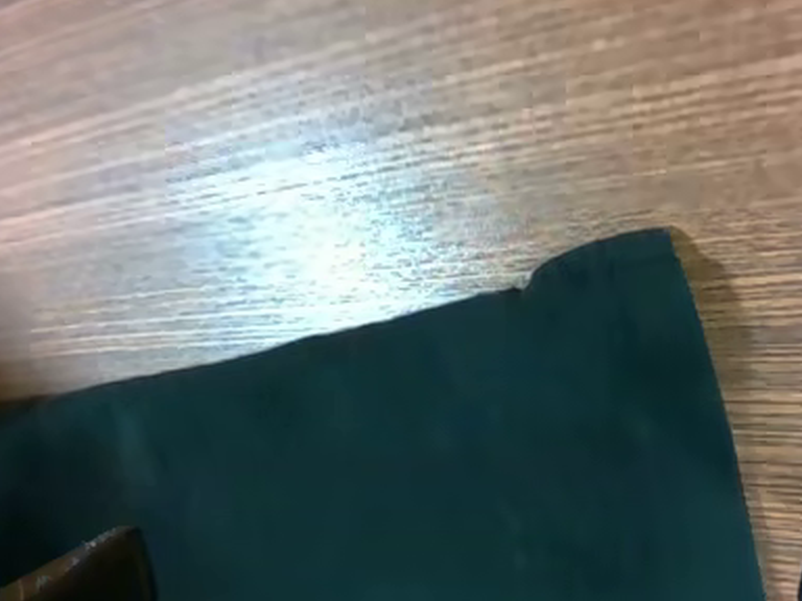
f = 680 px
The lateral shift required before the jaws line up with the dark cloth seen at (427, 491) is 1.8 cm left.
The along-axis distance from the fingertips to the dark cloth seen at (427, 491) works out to 7.8 cm.
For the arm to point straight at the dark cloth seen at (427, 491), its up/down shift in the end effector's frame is 5.0 cm down.
